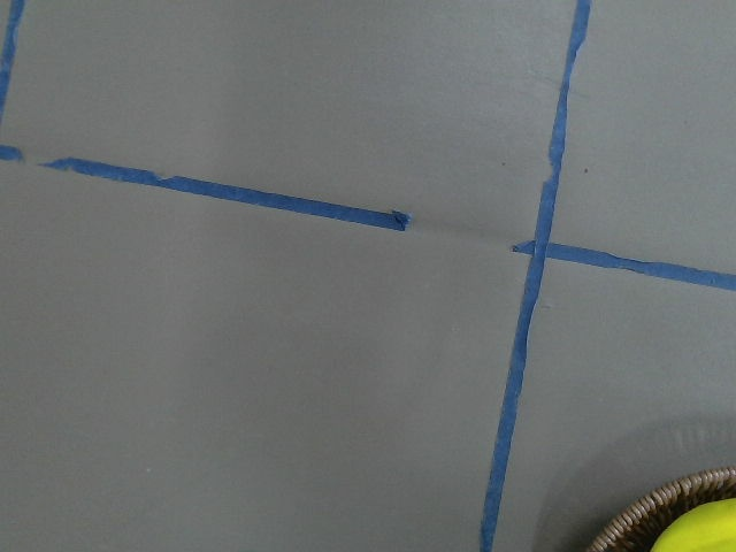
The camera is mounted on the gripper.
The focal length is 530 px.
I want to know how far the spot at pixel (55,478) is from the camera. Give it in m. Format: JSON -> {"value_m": 0.37}
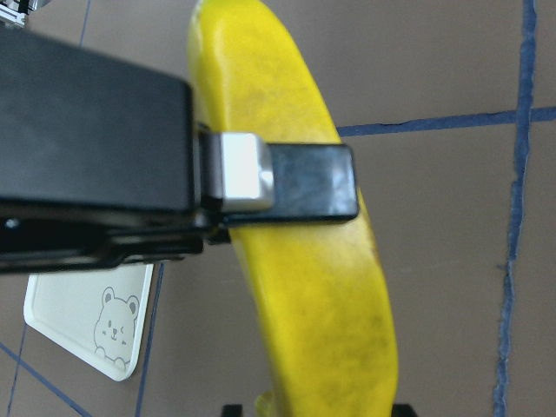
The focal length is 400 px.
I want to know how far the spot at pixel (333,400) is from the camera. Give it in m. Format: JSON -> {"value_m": 0.09}
